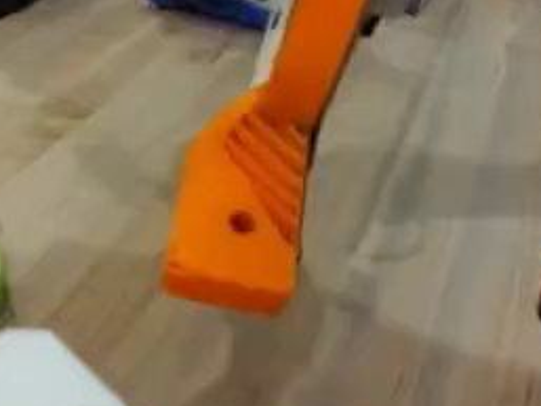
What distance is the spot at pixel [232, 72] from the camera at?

671 millimeters.

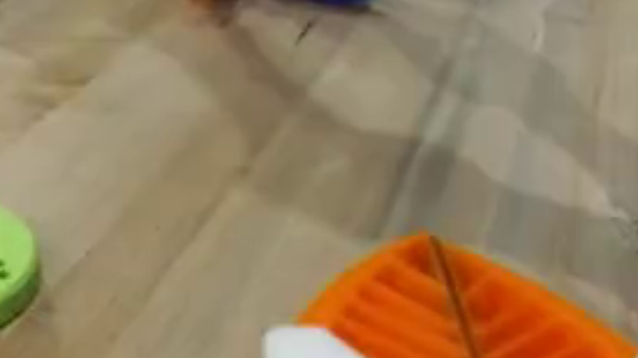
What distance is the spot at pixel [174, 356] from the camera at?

377 millimeters.

